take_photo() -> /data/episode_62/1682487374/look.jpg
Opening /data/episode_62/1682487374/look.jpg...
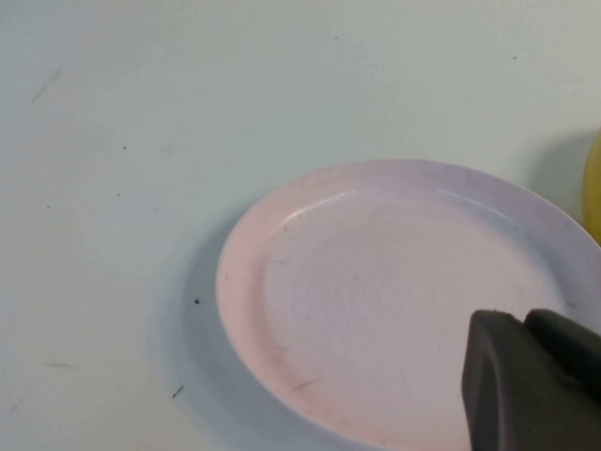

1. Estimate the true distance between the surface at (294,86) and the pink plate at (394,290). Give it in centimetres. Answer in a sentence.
I'd say 21.6cm.
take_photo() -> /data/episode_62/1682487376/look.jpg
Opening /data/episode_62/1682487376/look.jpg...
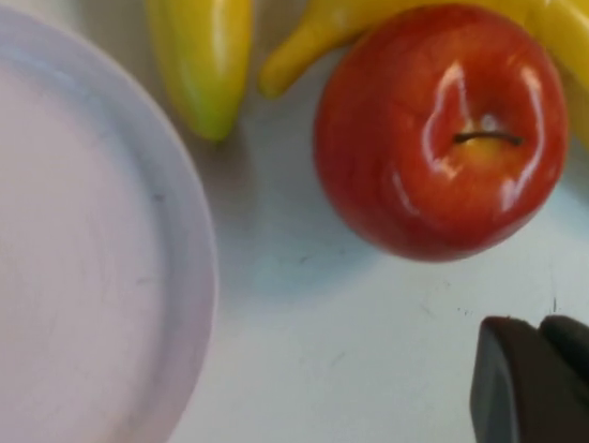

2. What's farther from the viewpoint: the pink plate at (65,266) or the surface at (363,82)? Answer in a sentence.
The pink plate at (65,266) is farther.
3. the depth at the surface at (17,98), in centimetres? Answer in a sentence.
The camera is 22.6cm from the surface at (17,98).
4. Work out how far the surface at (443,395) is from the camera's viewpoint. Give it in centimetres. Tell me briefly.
Approximately 26.8cm.
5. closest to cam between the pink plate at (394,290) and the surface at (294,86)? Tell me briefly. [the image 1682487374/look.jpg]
Looks like the pink plate at (394,290).
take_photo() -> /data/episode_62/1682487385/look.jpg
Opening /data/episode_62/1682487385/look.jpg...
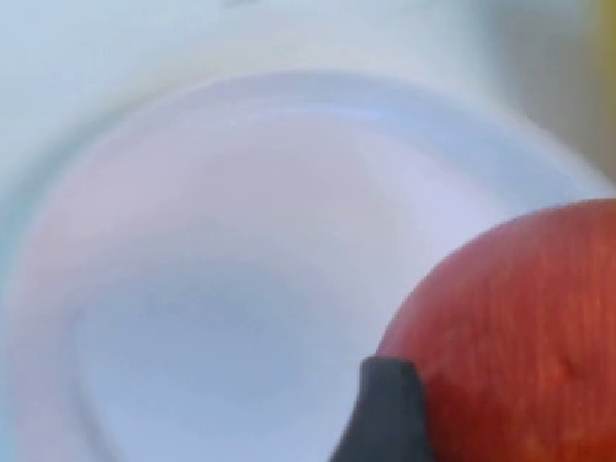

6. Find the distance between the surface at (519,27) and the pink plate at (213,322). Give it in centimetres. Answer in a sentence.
It comes to 11.4cm.
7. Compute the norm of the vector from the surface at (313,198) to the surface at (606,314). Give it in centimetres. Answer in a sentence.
I'd say 14.0cm.
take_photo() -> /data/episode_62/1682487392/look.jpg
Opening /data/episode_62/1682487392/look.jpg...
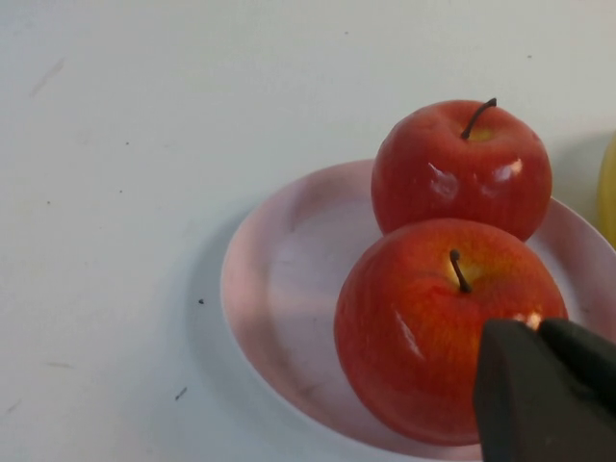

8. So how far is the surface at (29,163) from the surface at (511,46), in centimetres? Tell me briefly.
About 37.9cm, straight-line.
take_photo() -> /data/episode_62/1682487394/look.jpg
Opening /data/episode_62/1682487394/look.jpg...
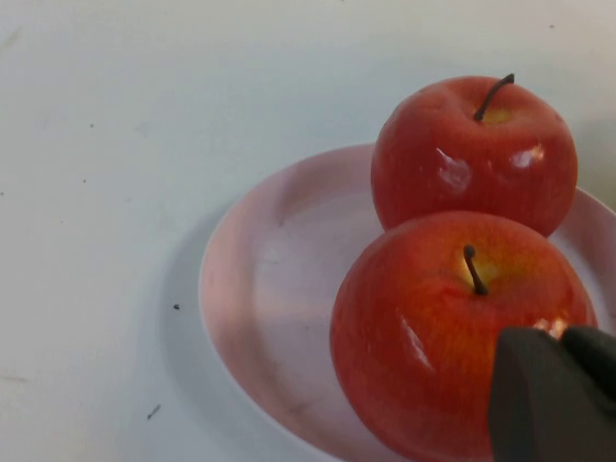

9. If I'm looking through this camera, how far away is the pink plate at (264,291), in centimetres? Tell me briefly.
Looks like 28.2cm.
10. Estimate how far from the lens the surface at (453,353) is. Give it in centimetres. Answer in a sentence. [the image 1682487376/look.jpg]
It's 26.8cm away.
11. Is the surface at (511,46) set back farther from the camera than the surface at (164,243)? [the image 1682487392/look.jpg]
yes
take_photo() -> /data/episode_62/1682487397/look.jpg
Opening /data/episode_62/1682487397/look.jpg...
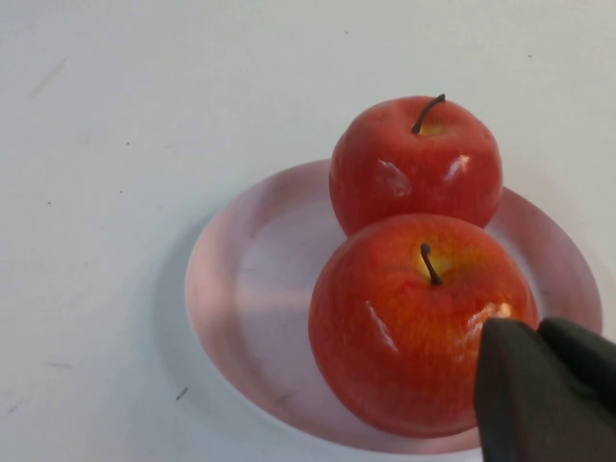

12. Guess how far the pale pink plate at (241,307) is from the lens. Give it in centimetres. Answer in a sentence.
That's 27.1cm.
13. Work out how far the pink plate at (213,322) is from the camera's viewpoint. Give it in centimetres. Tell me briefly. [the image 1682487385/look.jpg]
24.9cm or so.
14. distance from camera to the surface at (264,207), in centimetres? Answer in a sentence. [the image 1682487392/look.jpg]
The camera is 30.7cm from the surface at (264,207).
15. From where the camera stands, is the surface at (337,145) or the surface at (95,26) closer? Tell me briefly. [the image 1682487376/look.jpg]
Looks like the surface at (337,145).
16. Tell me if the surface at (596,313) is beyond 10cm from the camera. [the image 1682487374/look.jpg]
yes
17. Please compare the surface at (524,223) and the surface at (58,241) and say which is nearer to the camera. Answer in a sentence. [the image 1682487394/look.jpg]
That's the surface at (524,223).
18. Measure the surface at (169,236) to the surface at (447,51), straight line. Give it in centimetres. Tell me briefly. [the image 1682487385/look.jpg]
roughly 9.0cm
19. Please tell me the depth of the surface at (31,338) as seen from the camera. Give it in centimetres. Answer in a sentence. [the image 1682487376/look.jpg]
The depth is 23.3cm.
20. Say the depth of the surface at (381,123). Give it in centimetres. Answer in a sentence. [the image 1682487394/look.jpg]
The surface at (381,123) sits about 38.3cm away.
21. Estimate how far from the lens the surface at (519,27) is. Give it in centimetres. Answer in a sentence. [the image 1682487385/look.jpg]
The camera is 21.9cm from the surface at (519,27).
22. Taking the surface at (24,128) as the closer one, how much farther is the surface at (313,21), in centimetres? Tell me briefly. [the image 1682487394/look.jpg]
Around 10.6cm deeper.
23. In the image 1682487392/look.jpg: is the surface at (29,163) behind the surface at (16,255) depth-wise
yes
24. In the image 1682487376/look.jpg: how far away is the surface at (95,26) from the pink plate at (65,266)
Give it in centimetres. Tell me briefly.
roughly 8.6cm
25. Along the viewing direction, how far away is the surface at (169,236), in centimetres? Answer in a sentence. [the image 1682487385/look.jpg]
The depth is 24.5cm.
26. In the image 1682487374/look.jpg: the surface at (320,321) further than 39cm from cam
no
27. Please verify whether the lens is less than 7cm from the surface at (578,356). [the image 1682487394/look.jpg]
no
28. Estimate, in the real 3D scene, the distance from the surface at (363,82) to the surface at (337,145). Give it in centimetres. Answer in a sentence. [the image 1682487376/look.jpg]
I'd say 2.0cm.
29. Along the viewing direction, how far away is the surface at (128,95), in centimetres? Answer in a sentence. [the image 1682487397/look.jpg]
It's 42.0cm away.
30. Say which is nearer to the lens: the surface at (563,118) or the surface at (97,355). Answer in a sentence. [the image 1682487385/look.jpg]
The surface at (563,118) is nearer.
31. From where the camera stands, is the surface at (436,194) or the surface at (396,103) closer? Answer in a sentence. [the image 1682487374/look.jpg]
I'd say the surface at (436,194).
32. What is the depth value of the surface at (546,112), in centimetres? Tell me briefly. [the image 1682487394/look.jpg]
25.5cm or so.
